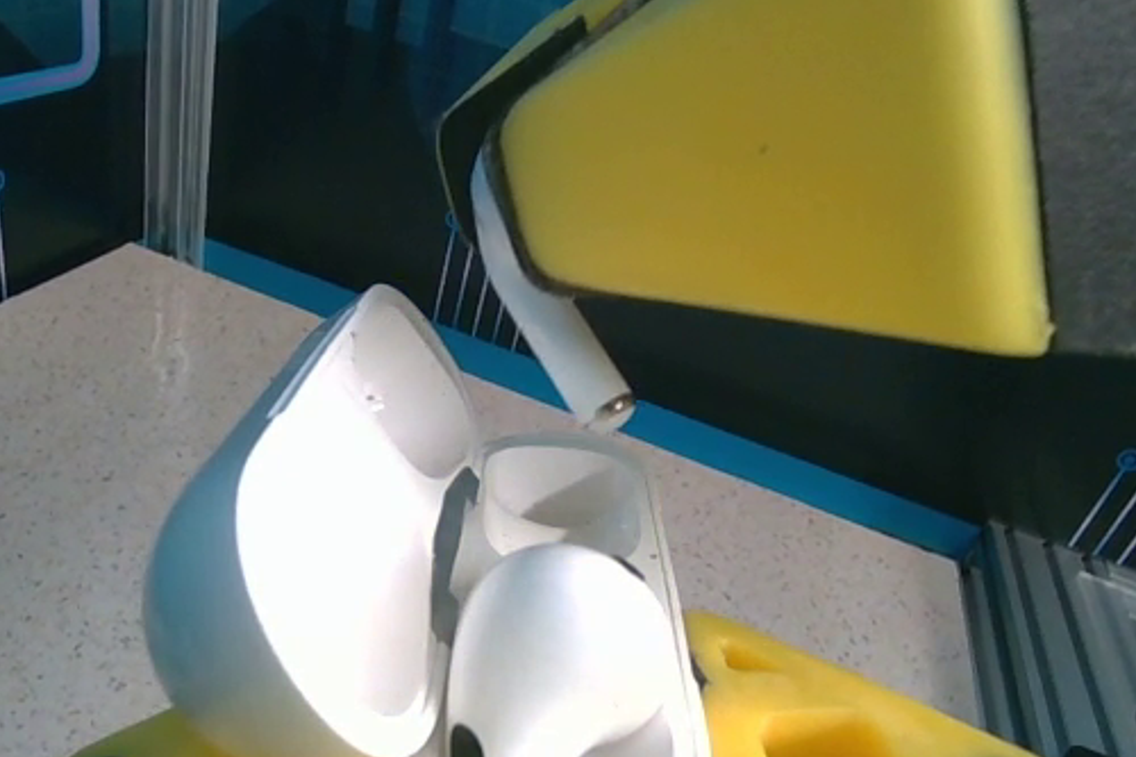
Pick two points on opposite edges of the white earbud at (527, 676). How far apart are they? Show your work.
True size ~ 1.4 cm
Opposite edges: (454, 659), (657, 709)
Apparent size = sqrt((657 - 454)**2 + (709 - 659)**2) = 209 px
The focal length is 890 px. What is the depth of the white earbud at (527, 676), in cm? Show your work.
Distance = focal length * true size / apparent size = 890 * 1.4 / 209 = 6.0 cm
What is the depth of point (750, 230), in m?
0.063
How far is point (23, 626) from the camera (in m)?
0.419
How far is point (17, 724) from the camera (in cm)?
37.8
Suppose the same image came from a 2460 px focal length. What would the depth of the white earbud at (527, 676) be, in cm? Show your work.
Distance = focal length * true size / apparent size = 2460 * 1.4 / 209 = 16.5 cm
